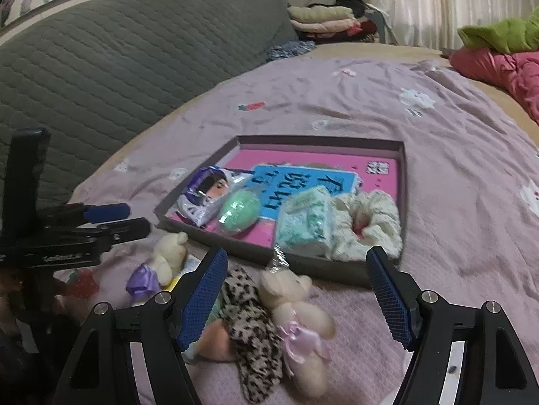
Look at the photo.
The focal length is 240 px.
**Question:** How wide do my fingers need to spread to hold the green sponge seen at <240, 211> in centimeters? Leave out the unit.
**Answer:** 3.9

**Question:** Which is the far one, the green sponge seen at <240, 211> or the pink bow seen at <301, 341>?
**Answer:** green sponge

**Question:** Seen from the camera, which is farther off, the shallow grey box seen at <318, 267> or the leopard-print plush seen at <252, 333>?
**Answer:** shallow grey box

